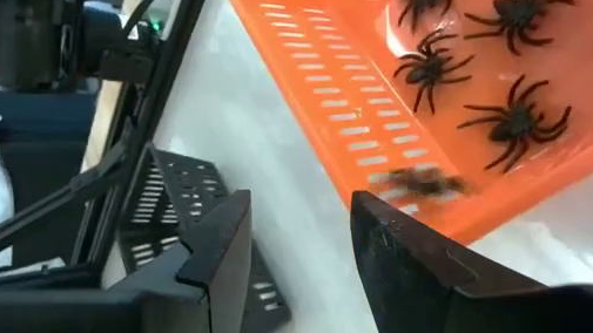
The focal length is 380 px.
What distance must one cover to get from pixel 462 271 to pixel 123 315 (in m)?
0.055

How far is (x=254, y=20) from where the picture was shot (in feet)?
0.552

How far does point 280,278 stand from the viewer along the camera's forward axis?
24.5 centimetres

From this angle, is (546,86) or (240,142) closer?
(546,86)

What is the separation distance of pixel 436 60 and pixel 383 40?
2.9 centimetres

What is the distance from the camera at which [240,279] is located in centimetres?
8.4

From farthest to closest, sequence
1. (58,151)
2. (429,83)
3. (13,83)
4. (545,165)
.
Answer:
(58,151)
(13,83)
(429,83)
(545,165)

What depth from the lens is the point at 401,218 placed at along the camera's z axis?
90 mm

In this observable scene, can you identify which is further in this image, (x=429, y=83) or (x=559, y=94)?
(x=429, y=83)

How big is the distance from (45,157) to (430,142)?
289.9cm

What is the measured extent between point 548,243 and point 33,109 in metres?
3.192

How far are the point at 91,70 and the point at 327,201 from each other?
230 mm

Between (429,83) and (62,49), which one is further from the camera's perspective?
(62,49)

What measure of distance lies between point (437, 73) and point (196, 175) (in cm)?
17.3

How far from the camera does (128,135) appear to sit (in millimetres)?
374

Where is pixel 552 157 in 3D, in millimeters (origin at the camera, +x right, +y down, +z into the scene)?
(81, -3, 125)

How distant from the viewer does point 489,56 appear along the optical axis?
0.141 meters

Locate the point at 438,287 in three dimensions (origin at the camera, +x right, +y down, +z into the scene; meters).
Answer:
(0.024, 0.020, 0.066)

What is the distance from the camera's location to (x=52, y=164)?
8.133ft

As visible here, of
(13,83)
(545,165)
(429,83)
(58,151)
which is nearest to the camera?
(545,165)

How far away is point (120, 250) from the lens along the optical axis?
309 millimetres

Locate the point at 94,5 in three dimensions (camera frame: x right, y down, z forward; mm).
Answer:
(-168, -134, 301)

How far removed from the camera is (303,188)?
0.227 m
